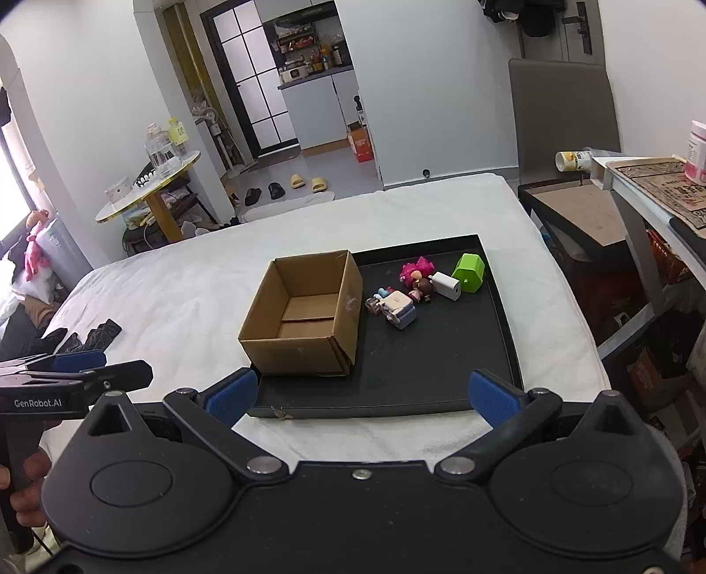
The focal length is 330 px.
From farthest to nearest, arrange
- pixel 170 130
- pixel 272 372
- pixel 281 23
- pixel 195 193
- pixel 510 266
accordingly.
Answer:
pixel 281 23, pixel 195 193, pixel 170 130, pixel 510 266, pixel 272 372

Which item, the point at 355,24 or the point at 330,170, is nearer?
the point at 355,24

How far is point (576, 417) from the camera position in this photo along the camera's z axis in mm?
73

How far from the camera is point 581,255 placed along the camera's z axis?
1.875 ft

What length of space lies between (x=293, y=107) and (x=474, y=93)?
177.2 centimetres

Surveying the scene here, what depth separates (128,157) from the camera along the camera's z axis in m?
1.595

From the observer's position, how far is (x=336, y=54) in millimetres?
2451

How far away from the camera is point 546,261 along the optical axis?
56.1cm

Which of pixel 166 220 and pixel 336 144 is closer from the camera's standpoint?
pixel 166 220

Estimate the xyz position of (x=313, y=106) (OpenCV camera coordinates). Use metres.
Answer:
(-0.432, -1.657, 2.576)

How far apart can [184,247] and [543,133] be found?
1247mm

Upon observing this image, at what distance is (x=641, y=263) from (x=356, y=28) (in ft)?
5.458

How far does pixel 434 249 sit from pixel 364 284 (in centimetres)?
15.6

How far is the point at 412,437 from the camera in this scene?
0.392 m

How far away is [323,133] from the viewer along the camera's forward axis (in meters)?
2.763

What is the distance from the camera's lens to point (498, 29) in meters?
1.173

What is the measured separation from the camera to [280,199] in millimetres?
2282

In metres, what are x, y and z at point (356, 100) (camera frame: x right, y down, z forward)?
(-0.037, -1.231, 1.858)

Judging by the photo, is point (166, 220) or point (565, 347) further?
point (166, 220)

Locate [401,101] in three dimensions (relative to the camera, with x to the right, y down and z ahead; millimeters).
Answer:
(211, -1040, 1575)

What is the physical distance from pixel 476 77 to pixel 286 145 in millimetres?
2411

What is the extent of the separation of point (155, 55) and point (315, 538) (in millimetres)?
2367

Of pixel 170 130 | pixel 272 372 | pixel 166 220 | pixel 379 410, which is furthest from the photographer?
pixel 166 220
